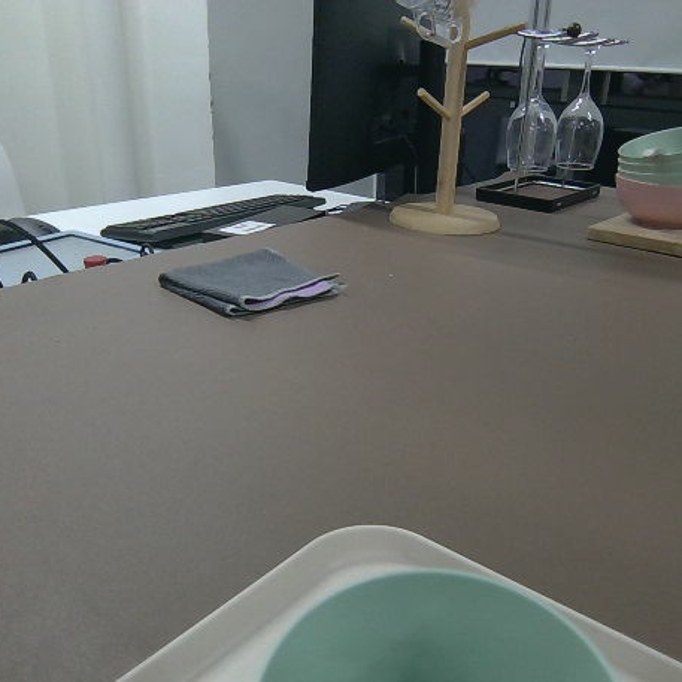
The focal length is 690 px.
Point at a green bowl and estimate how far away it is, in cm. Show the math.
Pixel: (426, 642)
Edge pixels: (281, 643), (588, 643)
Apparent size = 588 - 281 = 307 px
True size ≈ 9.3 cm
Distance from the camera = focal length * true size / apparent size = 690 * 9.3 / 307 = 20.9 cm
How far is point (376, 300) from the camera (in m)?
0.633
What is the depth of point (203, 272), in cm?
65.3
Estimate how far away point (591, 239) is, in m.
0.887
